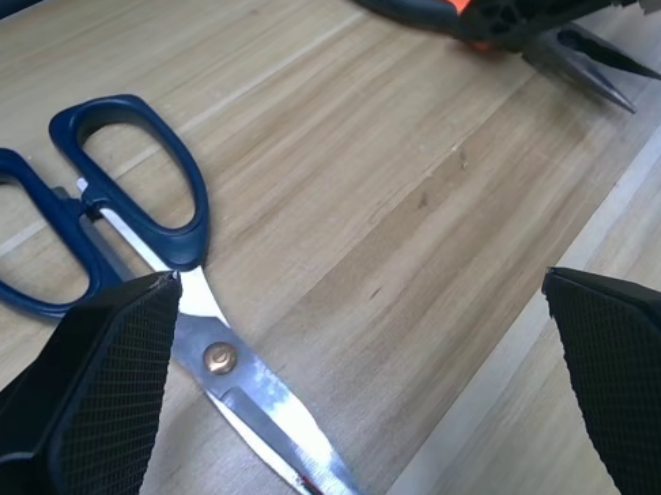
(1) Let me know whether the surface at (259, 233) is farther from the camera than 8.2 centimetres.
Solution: yes
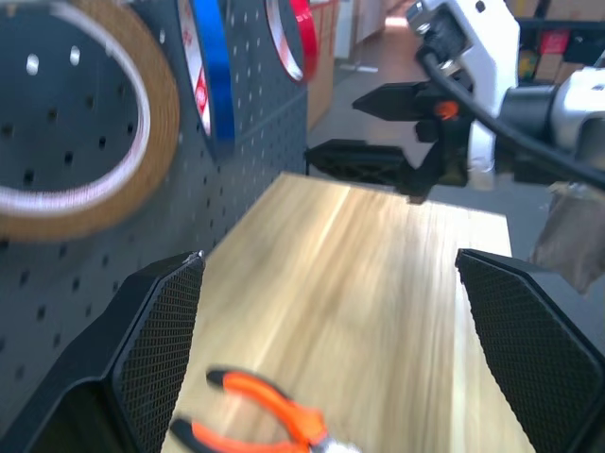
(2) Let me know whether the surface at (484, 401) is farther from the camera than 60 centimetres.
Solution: no
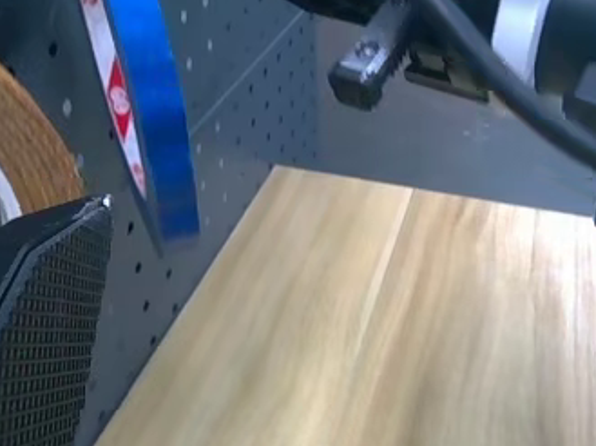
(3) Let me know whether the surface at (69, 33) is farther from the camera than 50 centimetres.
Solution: no
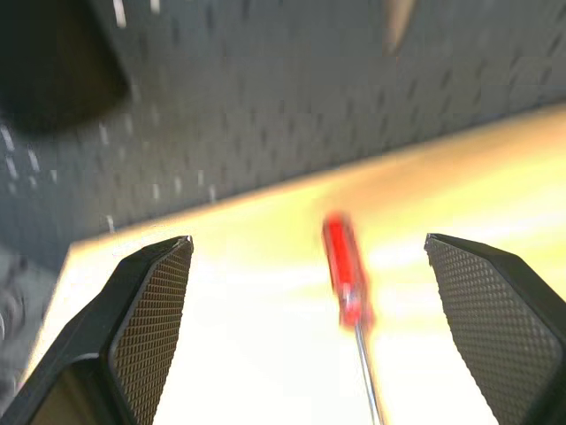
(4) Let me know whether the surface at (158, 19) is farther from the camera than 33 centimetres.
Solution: no
